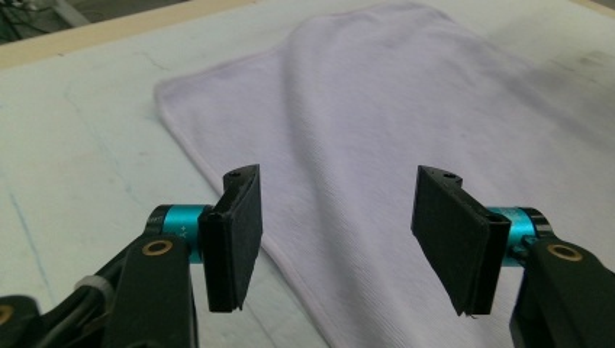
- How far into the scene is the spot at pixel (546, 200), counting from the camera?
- I'd estimate 21.8 centimetres.
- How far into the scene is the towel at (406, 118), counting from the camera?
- I'd estimate 25.8 centimetres.
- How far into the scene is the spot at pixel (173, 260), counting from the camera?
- I'd estimate 6.4 centimetres.
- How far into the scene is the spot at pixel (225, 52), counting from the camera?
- I'd estimate 29.1 centimetres.
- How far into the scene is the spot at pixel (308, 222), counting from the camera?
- I'd estimate 19.0 centimetres.
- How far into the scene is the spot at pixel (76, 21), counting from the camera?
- I'd estimate 136.9 centimetres.
